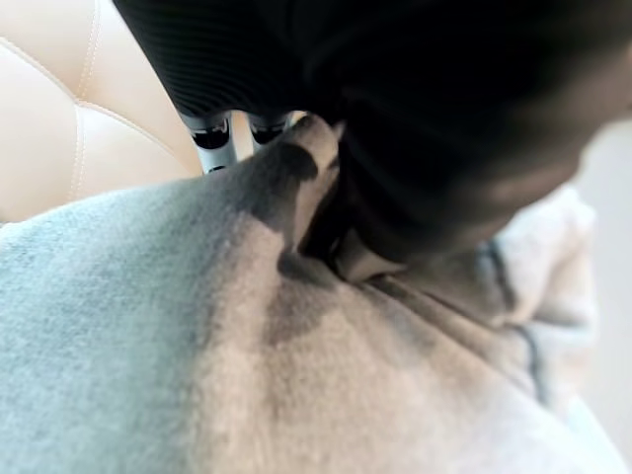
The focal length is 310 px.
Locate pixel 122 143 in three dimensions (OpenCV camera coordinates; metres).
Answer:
(-0.294, -0.165, 0.455)

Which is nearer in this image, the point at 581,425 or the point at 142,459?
the point at 142,459

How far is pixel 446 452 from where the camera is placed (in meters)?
0.075

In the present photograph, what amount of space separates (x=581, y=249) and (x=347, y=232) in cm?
8.0

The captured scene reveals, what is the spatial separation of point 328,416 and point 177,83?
0.092 m

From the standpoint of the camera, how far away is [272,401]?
70 millimetres

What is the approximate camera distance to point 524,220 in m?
0.093

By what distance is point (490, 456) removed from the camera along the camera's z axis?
7.7 centimetres

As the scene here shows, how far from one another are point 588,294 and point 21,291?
16.7 cm

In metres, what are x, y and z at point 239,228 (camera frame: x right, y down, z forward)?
(-0.021, -0.007, 0.080)

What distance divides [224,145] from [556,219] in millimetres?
119

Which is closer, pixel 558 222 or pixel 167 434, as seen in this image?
pixel 167 434

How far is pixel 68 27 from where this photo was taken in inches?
15.00

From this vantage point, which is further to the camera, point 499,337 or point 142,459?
point 499,337

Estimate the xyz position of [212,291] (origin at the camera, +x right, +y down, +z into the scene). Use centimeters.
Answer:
(-2.6, 0.9, 7.4)

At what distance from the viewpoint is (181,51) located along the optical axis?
7.0cm

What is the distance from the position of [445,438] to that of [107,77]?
57.0 centimetres

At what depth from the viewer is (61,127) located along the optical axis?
14.86 inches

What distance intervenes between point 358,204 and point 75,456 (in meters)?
0.079

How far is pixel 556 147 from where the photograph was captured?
1.89 inches

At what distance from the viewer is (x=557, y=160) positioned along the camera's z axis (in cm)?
5.1
